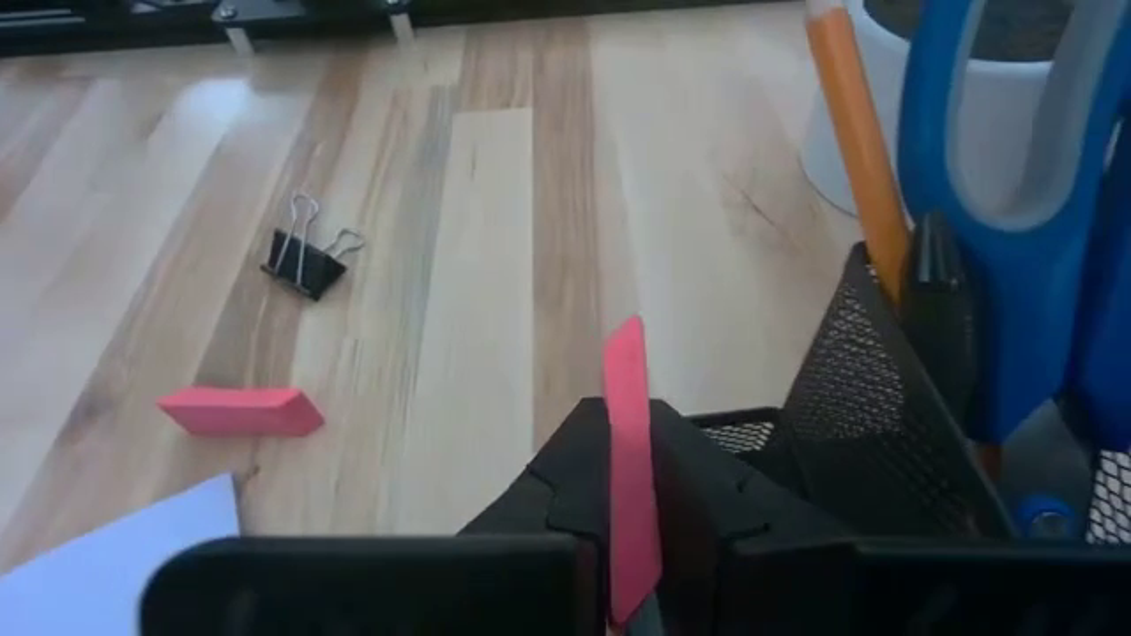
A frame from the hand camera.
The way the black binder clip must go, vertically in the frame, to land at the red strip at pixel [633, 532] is down.
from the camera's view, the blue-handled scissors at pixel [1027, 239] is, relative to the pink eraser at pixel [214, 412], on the right.
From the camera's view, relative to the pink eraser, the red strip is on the right.
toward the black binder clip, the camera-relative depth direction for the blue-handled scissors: farther
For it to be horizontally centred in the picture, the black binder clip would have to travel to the right.
